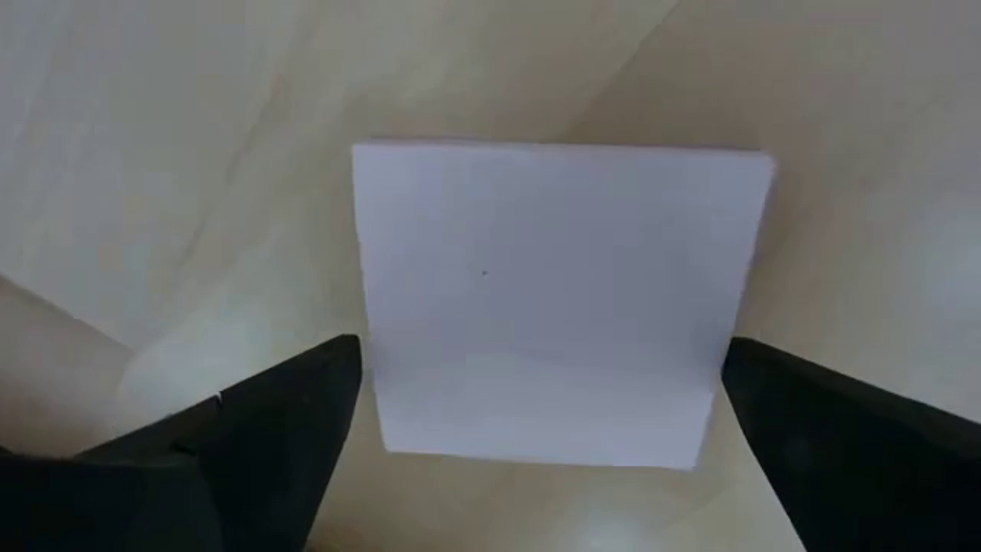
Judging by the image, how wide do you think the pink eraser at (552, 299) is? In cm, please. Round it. 8 cm
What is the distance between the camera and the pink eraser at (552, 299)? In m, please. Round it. 0.10 m
